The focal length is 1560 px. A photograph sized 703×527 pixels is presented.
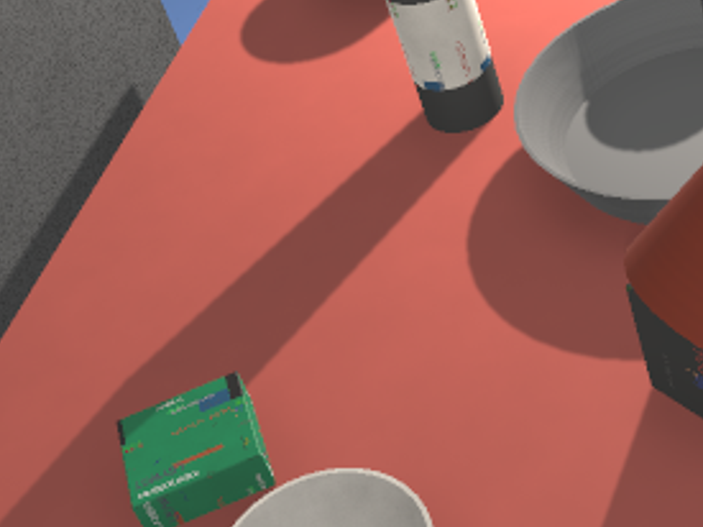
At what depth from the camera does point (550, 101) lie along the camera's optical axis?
1.090m

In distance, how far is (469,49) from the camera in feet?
3.585

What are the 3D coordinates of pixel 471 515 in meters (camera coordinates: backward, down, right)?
(-0.874, 0.139, 0.067)

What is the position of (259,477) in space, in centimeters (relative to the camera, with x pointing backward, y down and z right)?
(-92.7, 12.5, -5.4)

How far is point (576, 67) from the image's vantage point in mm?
1110

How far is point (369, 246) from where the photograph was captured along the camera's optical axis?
3.509 ft

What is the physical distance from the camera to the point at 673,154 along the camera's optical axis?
1.038 meters

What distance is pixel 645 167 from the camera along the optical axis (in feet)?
3.404

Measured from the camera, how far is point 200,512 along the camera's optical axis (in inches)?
36.70

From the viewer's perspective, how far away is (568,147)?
1078 mm

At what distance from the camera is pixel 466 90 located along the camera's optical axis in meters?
1.110
